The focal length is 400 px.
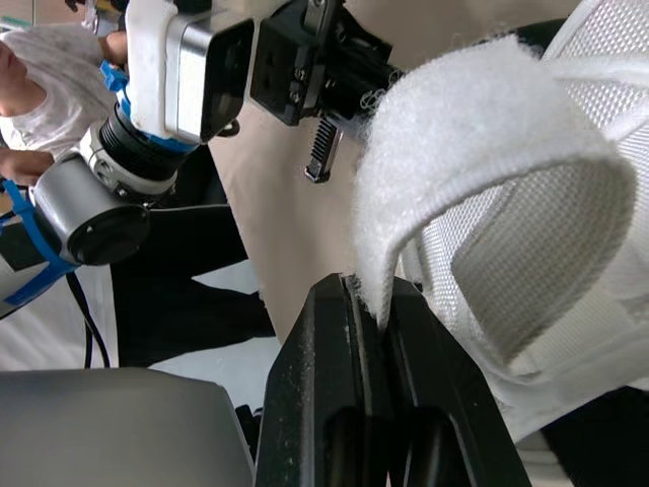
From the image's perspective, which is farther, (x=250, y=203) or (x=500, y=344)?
(x=250, y=203)

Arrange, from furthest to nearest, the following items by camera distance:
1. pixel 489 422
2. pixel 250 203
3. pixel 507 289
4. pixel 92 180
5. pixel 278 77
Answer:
1. pixel 250 203
2. pixel 92 180
3. pixel 278 77
4. pixel 507 289
5. pixel 489 422

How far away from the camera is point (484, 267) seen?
0.285ft

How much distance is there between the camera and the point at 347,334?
64 mm

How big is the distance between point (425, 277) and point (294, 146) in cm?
16.8

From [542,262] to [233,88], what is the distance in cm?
13.1

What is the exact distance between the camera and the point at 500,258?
0.274ft

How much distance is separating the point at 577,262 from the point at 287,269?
234mm

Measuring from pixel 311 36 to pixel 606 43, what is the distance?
0.333ft

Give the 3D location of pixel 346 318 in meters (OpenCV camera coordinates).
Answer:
(0.003, 0.012, 0.067)

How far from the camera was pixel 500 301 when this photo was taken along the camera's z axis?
86mm

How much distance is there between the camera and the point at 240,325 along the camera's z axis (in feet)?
2.83

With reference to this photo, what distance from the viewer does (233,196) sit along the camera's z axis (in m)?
0.38

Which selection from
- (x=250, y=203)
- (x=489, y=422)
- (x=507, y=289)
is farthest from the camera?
(x=250, y=203)

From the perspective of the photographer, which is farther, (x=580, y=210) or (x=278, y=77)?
(x=278, y=77)

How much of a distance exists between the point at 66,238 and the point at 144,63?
0.18 meters

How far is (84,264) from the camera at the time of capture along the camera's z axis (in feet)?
0.94

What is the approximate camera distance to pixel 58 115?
1.15m

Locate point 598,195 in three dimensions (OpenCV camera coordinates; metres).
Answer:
(0.045, -0.008, 0.065)

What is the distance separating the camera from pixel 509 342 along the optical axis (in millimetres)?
89

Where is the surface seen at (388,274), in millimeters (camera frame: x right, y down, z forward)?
(11, 5, 68)

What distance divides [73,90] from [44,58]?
0.11 metres

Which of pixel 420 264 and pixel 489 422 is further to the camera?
pixel 420 264
